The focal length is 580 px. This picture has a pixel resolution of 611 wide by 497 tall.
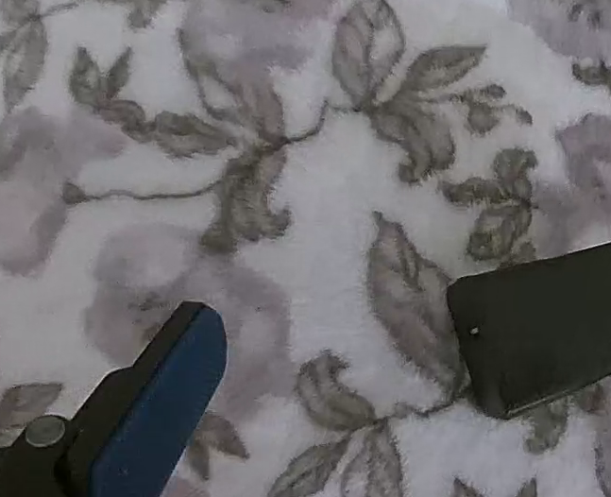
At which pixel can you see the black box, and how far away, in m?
(551, 342), 0.148 m

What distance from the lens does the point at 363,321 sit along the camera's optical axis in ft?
0.596

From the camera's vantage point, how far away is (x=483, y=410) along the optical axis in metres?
0.169

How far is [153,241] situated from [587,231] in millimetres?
147

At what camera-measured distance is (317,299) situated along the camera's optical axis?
185 millimetres

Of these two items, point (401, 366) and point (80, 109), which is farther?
point (80, 109)

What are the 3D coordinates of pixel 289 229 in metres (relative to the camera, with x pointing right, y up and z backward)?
(-0.005, 0.006, -0.190)

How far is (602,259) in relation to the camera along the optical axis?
0.500 ft

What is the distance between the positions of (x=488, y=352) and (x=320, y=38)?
0.411 feet

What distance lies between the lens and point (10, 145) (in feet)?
0.686

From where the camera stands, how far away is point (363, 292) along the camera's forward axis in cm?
18.3

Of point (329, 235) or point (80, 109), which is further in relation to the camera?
point (80, 109)

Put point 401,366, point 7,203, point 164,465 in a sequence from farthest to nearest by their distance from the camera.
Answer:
point 7,203
point 401,366
point 164,465

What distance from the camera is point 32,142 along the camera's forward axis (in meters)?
0.208

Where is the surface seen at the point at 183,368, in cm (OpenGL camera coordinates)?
(-2.3, -2.2, -10.5)

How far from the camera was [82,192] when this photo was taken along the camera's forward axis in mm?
201

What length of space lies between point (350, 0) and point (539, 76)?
0.077 metres
